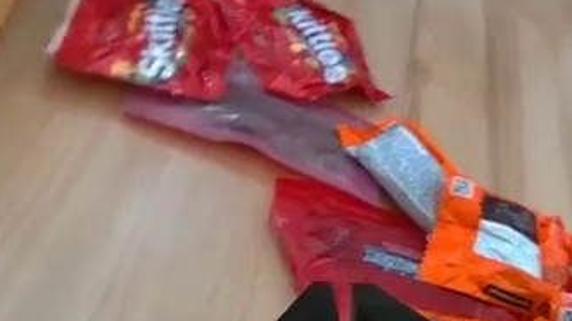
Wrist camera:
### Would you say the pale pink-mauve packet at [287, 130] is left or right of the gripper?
Left, as far as I can tell.

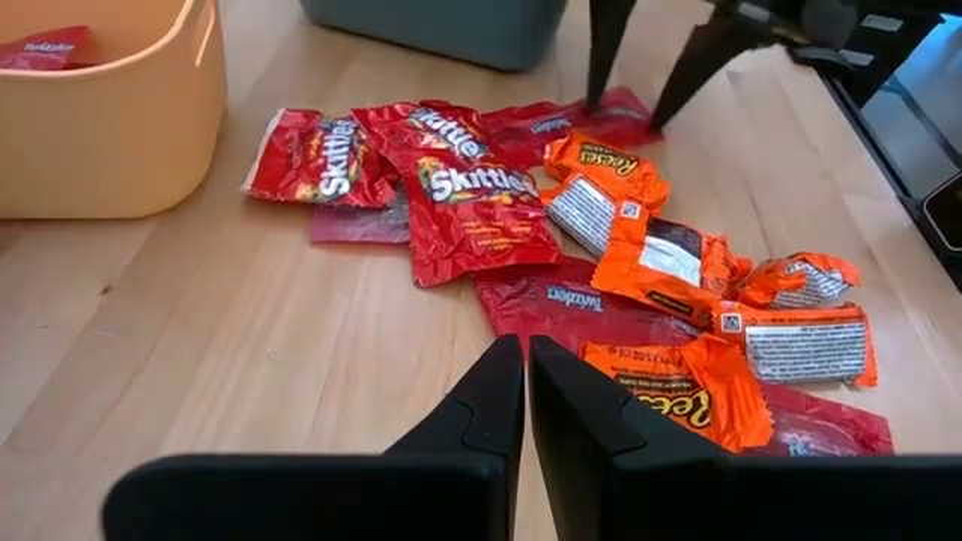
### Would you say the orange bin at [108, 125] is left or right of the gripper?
Left, as far as I can tell.

